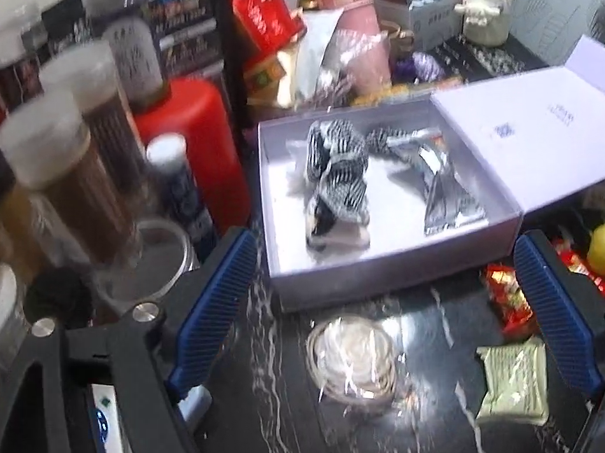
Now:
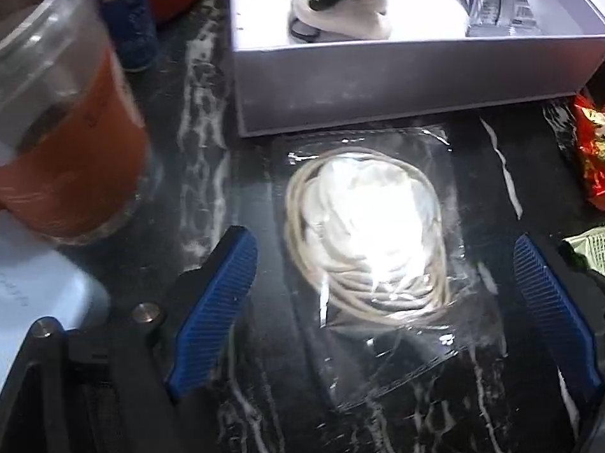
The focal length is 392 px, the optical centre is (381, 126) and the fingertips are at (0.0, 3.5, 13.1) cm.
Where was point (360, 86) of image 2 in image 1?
[346, 282]
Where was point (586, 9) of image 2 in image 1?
[502, 197]
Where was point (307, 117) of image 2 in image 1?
[318, 300]
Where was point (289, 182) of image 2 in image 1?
[308, 336]
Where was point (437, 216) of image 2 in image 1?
[391, 350]
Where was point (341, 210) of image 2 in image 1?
[334, 349]
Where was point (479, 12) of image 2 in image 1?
[430, 212]
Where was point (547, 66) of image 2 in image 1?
[468, 248]
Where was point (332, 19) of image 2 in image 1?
[330, 237]
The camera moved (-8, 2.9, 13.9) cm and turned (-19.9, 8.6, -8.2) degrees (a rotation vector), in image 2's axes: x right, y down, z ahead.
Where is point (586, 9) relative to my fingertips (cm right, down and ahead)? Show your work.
In image 1: (502, 197)
Lens distortion: too large to triangulate
Depth ≈ 23.0 cm
Right of the camera ≈ 13.8 cm
Down from the camera ≈ -7.9 cm
Offset = (right, down, depth) - fingertips = (13.8, -7.9, 23.0) - (0.0, 3.5, 13.1) = (13.8, -11.4, 9.9) cm
Between the fingers? no
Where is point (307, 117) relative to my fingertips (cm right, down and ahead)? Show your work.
In image 1: (318, 300)
Lens distortion: too large to triangulate
Depth ≈ 19.0 cm
Right of the camera = (x - centre x) × depth / focal length = (307 - 381) × 19.0 / 392 = -3.6 cm
Down from the camera = (y - centre y) × depth / focal length = (117 - 126) × 19.0 / 392 = -0.4 cm
Offset = (right, down, depth) - fingertips = (-3.6, -0.4, 19.0) - (0.0, 3.5, 13.1) = (-3.6, -3.9, 5.9) cm
Between the fingers? no
